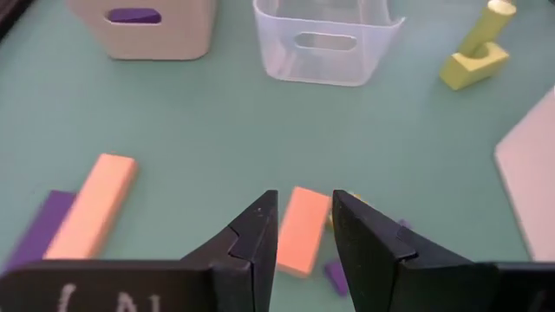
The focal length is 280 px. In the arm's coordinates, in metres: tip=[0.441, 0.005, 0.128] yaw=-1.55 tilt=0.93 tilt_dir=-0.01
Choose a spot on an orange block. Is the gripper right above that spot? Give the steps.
Orange block: at (302, 227)
Going straight down, the gripper lands at: (289, 264)
Offset right in the picture: about 0.009 m
Offset up in the picture: about 0.025 m
Picture right, in the arm's axes = (cos(yaw), sin(yaw)) = (cos(-1.55), sin(-1.55)) = (0.021, -1.000)
Picture up, in the arm's axes = (-sin(yaw), cos(yaw)) = (1.000, 0.021)
Move = offset right * picture right + offset up * picture up = 0.009 * (0.021, -1.000) + 0.025 * (1.000, 0.021) = (0.025, -0.008) m
Target = tip + move = (0.441, 0.005) + (0.025, -0.008) = (0.466, -0.003) m
Length of the move = sqrt(0.025^2 + (-0.008)^2) = 0.026 m
Lined up (within 0.02 m)? 0.026 >= 0.02, so no
